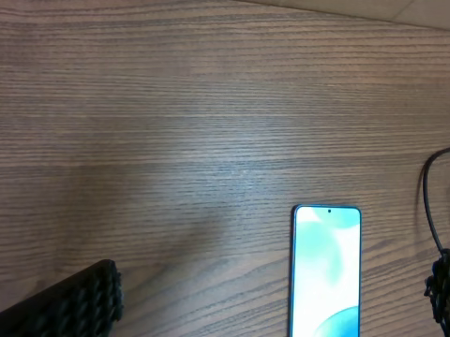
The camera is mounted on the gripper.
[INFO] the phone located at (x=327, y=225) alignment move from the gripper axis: 6 cm to the right, then 11 cm down
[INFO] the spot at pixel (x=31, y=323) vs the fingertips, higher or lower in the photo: lower
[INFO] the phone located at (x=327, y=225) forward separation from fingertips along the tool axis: 18 cm
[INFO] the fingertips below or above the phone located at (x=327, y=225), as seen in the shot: below
